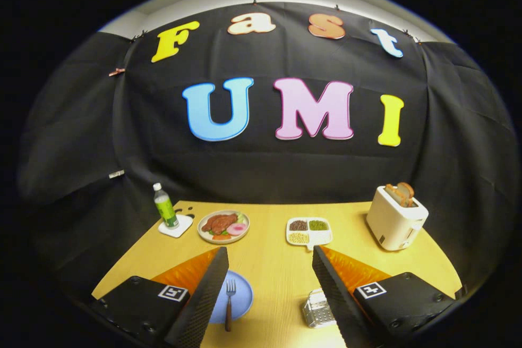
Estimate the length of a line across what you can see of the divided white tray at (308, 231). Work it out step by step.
Physical size ~ 16.1 cm
Edges: (285, 233), (332, 233)
Size in pixels = 332 - 285 = 47 px
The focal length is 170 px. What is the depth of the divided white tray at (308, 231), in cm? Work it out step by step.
Distance = focal length * physical size / size in pixels = 170 * 16.1 / 47 = 58.2 cm
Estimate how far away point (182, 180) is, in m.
0.793
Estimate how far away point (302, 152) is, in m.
0.713
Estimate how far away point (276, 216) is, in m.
0.722
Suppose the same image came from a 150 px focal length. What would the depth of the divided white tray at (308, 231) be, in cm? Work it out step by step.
Distance = focal length * physical size / size in pixels = 150 * 16.1 / 47 = 51.4 cm
